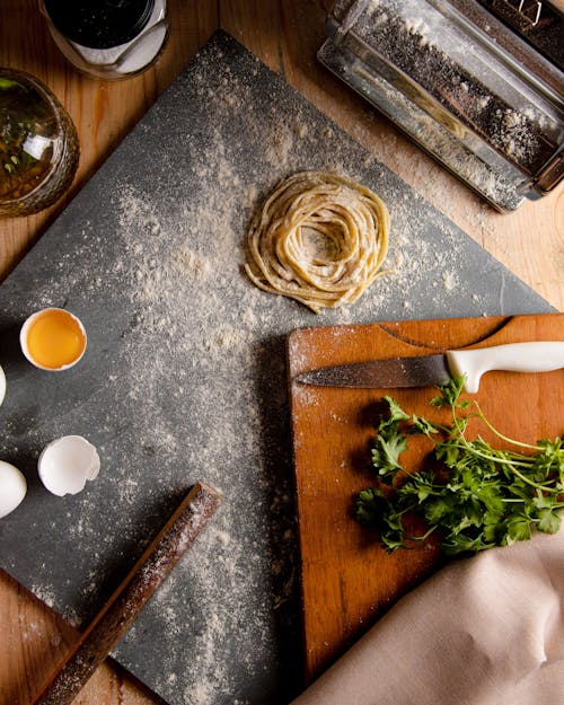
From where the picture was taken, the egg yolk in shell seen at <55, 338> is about 0.701 metres away.
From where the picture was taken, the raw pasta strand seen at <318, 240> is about 0.739 metres away.
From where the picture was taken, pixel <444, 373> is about 0.703 metres away.
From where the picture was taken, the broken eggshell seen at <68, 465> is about 0.699 metres away.
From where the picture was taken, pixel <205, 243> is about 0.727 metres away.
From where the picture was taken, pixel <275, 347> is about 0.727 metres away.
